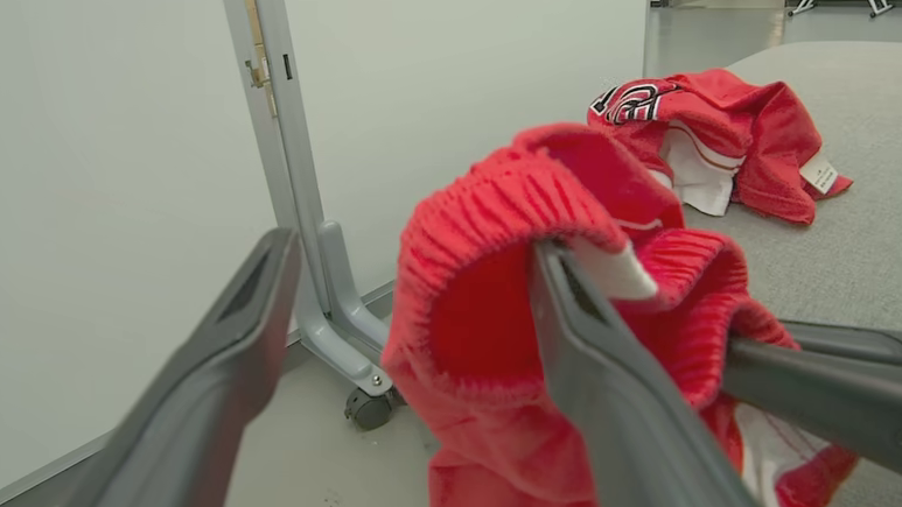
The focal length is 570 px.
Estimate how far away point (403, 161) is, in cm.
95.5
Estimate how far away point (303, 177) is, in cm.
84.3
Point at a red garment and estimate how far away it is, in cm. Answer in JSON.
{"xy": [713, 128], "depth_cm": 46.0}
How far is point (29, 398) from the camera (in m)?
0.672
